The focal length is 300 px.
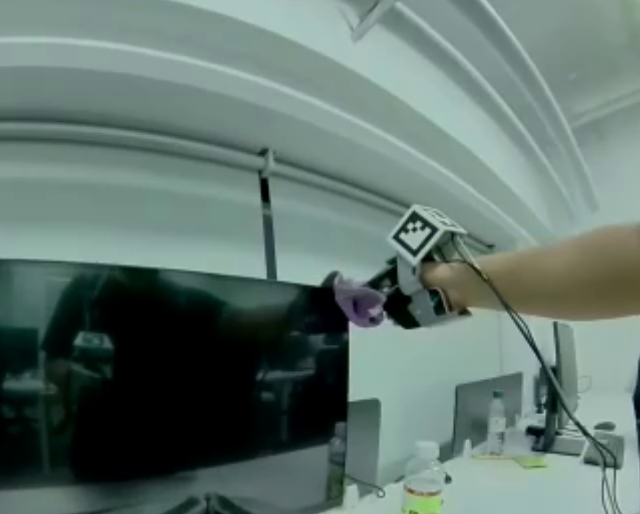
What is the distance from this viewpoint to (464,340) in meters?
1.70

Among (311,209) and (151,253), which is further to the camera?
(311,209)

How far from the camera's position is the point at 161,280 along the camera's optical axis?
329mm

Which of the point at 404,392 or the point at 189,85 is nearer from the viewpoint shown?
the point at 189,85

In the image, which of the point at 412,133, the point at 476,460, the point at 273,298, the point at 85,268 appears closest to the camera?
the point at 85,268

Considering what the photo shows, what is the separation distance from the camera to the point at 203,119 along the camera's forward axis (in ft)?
2.84

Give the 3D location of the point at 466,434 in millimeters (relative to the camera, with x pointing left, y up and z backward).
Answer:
(-565, -580, -993)

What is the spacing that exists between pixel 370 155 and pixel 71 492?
126.0 cm

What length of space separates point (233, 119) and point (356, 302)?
27.11 inches

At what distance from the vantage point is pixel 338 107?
1.18 m

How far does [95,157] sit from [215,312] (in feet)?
2.32

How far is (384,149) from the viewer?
1.21 metres

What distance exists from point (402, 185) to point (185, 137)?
90.0cm

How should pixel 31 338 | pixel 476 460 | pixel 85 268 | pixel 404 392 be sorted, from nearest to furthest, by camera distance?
1. pixel 31 338
2. pixel 85 268
3. pixel 476 460
4. pixel 404 392

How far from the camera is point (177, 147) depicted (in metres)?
0.88

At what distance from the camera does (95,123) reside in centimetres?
72.6

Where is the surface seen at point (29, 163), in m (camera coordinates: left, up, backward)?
(0.733, 0.319, -0.594)

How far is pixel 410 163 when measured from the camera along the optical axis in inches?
51.80

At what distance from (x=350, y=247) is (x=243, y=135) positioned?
570mm

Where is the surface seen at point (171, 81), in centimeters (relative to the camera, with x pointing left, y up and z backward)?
(33.7, 47.6, -71.4)

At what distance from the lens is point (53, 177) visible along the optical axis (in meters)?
0.63

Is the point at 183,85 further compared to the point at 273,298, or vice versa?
the point at 183,85

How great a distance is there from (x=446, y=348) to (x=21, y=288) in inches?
66.49
